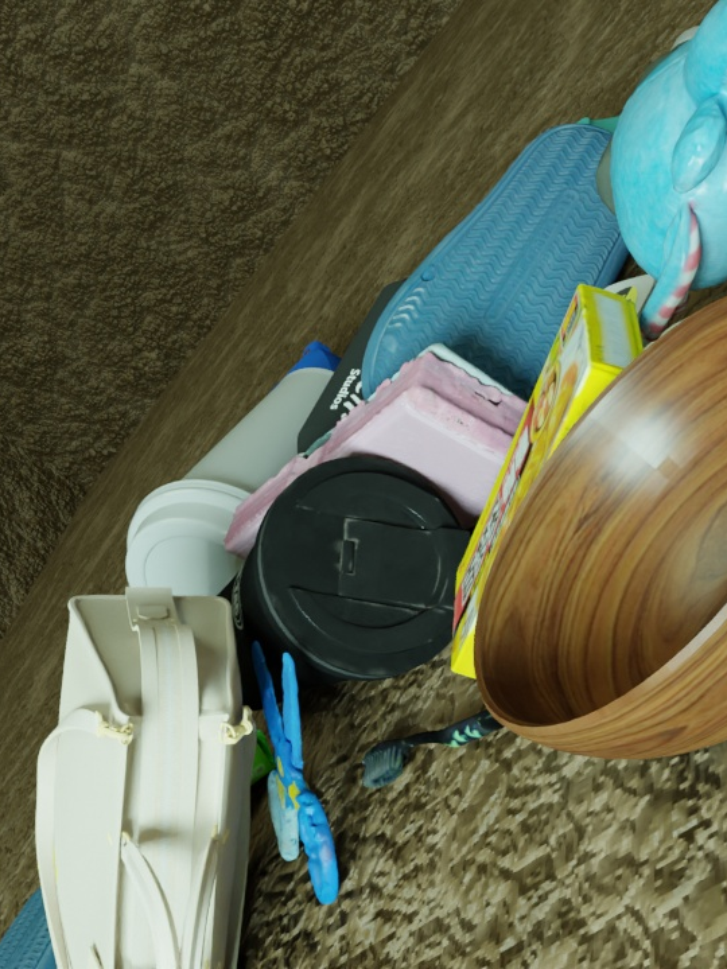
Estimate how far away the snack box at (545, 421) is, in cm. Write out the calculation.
Edge pixels: (625, 292), (458, 675)
True size ≈ 16.9 cm
Size in the image = sqrt((625 - 458)^2 + (675 - 292)^2) = 418 px
Focal length ≈ 1240 px
Distance = focal length * true size / size in the image = 1240 * 16.9 / 418 = 50.1 cm
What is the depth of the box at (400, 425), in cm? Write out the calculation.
Edge pixels: (241, 558), (467, 366)
True size ≈ 16.0 cm
Size in the image = sqrt((467 - 241)^2 + (558 - 366)^2) = 297 px
Distance = focal length * true size / size in the image = 1240 * 16.0 / 297 = 66.8 cm
